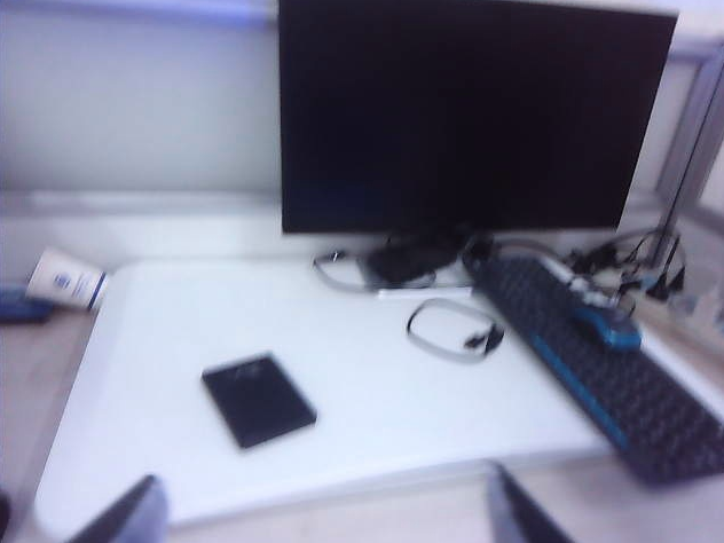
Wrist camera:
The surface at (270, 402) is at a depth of 53cm.
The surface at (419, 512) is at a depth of 51cm.
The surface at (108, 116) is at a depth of 73cm.
